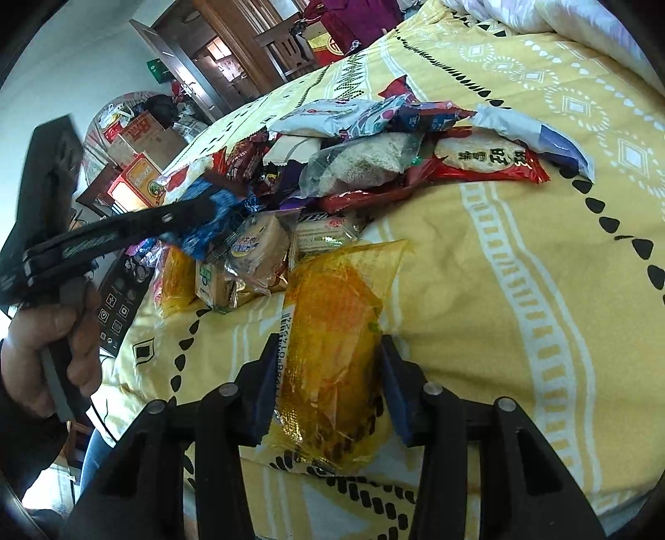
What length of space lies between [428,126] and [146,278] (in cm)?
42.3

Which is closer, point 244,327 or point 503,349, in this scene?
point 503,349

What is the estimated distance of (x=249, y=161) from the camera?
0.713 feet

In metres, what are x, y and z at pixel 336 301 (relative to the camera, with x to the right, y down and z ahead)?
(0.002, 0.010, 0.102)

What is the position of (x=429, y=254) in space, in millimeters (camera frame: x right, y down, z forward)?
(56, -13, 139)

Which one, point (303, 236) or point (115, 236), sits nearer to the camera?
point (115, 236)

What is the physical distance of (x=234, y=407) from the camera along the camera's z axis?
2.66 inches

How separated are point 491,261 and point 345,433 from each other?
0.110 meters

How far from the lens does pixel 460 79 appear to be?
0.843 feet

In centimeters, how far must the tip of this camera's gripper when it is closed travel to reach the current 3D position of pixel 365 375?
3.8

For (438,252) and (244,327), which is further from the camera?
(244,327)

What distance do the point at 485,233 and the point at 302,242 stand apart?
121 millimetres

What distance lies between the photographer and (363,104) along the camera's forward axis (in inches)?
7.66

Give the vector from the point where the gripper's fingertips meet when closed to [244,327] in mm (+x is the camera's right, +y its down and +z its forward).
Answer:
(-60, -2, 34)

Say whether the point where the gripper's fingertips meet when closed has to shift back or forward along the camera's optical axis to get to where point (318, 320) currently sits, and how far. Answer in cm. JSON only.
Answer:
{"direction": "back", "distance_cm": 3.1}

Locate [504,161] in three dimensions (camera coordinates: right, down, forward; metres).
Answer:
(0.119, -0.079, 0.133)

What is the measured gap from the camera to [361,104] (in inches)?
7.64

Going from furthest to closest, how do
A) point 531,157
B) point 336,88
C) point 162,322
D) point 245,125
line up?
point 245,125
point 336,88
point 162,322
point 531,157

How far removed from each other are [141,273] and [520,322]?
44.7 cm

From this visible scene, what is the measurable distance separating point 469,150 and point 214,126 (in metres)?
1.300

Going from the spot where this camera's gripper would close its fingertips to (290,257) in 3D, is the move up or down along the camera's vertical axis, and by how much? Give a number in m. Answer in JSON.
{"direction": "up", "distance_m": 0.049}

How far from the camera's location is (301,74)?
56.96 inches

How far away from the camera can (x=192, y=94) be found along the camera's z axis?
155.9 cm

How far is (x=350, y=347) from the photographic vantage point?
92 mm

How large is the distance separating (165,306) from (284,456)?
206 millimetres

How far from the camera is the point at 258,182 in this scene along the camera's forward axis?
21.4 cm

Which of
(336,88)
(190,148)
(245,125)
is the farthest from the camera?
(190,148)
